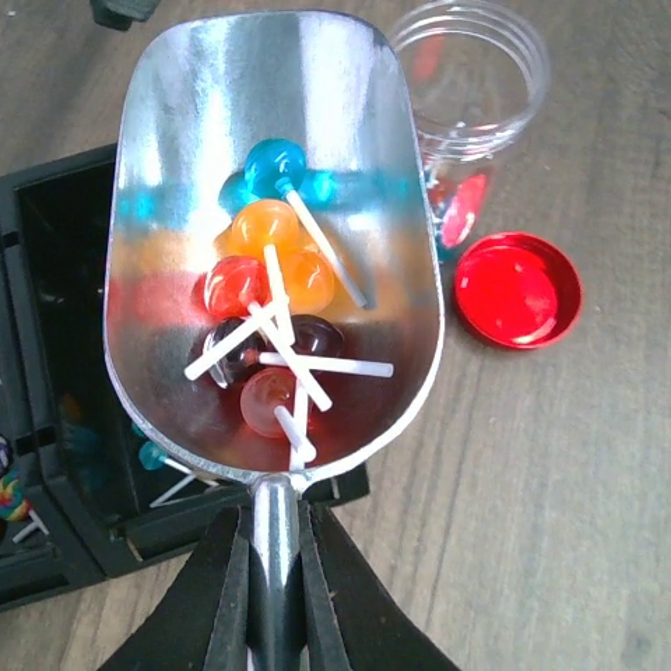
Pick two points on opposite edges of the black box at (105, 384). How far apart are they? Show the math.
Physical size ≈ 18.7 cm
Opposite edges: (24, 170), (171, 556)
Size in pixels = √((171 - 24)² + (556 - 170)²) = 413 px
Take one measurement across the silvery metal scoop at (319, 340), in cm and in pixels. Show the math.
Physical size ≈ 5.5 cm
Opposite edges: (105, 340), (441, 340)
Size in pixels = 441 - 105 = 336 px
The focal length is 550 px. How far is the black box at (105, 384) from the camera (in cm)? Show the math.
Depth = focal length × physical size / size in pixels = 550 × 18.7 / 413 = 24.9 cm
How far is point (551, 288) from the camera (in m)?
0.296
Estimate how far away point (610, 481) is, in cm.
26.7
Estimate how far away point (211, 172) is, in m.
0.119
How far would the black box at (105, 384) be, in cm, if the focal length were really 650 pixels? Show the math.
Depth = focal length × physical size / size in pixels = 650 × 18.7 / 413 = 29.4 cm
